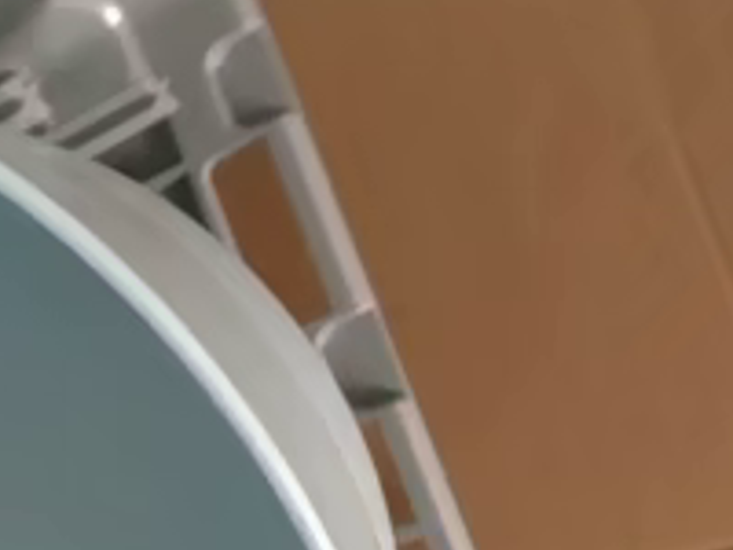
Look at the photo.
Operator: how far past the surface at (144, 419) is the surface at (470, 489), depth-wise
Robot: 17.0 in more distance.
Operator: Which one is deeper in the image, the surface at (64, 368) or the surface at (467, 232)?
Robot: the surface at (467, 232)
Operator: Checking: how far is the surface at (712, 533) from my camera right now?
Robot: Approximately 19.7 in.
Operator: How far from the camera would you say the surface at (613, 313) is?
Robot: The camera is 20.1 in from the surface at (613, 313).
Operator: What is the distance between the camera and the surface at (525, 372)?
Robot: Roughly 20.9 in.
